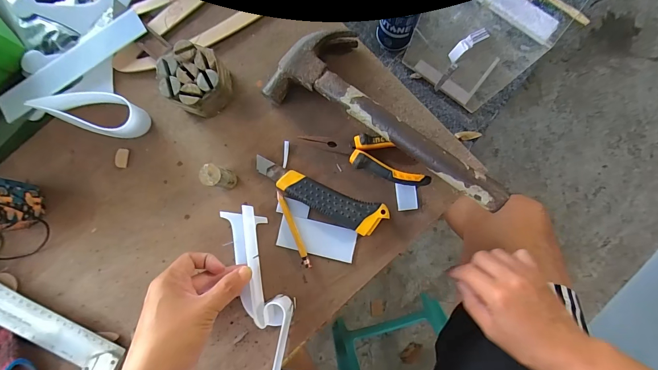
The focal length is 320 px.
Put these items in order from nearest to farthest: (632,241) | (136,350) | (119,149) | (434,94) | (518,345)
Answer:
1. (136,350)
2. (518,345)
3. (119,149)
4. (434,94)
5. (632,241)

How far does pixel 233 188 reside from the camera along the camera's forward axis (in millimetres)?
399

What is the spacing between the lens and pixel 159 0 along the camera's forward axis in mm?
429

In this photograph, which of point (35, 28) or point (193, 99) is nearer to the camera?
point (193, 99)

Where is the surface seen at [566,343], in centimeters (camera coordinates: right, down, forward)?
(22.7, 15.2, 30.8)

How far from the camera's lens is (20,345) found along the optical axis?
1.224ft

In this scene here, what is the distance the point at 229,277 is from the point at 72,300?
0.743ft

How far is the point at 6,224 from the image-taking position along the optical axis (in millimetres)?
358

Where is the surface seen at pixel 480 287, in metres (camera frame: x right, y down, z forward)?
(0.168, 0.113, 0.357)

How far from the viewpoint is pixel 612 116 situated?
1098mm

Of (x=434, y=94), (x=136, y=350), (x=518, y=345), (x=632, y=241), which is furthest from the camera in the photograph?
(x=632, y=241)

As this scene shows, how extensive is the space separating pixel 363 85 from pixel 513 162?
0.94 meters

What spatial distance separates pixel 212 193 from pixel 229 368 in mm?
207

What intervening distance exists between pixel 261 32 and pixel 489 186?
0.33 metres

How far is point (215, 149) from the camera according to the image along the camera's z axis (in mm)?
407

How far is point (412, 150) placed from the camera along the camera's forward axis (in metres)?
0.35

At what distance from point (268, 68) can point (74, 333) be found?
39.2 cm

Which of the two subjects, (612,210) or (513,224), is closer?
(513,224)

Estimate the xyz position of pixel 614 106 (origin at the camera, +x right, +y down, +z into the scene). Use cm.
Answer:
(97.7, -26.8, 110.3)

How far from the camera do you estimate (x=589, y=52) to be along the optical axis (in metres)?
1.13

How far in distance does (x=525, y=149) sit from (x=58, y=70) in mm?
1259

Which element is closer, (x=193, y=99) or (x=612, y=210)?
(x=193, y=99)

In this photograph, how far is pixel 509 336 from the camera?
0.34 m
